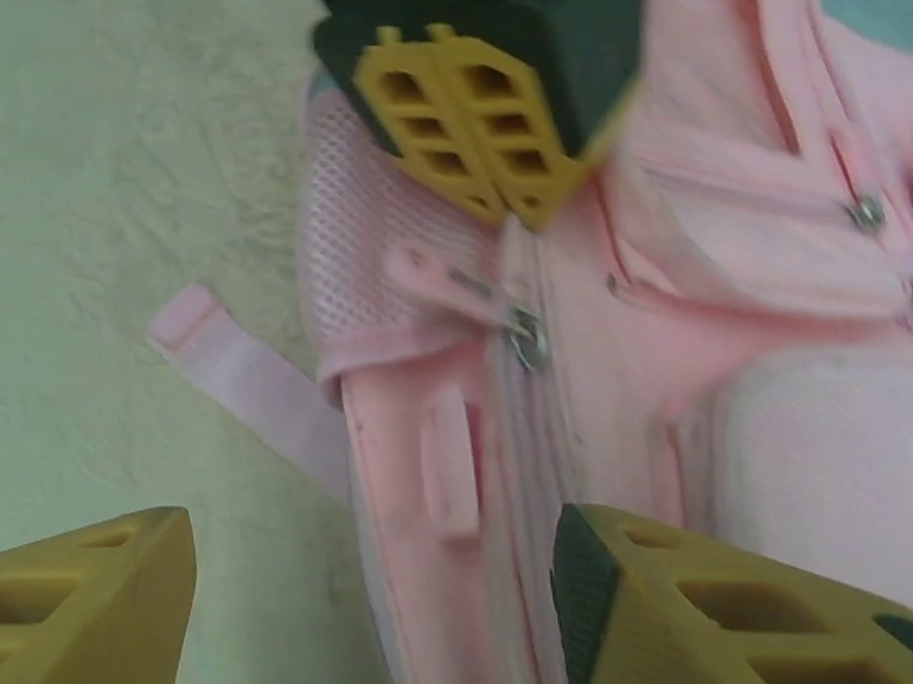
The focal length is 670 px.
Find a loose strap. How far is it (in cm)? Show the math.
Pixel: (251, 378)
Edge pixels: (238, 419), (289, 362)
Size in the image = sqrt((289 - 238)**2 + (419 - 362)**2) = 76 px
True size ~ 2.5 cm
Distance = focal length * true size / size in the image = 670 * 2.5 / 76 = 22.0 cm
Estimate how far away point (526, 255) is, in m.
0.163
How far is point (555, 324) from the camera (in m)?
0.162
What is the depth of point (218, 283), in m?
0.223
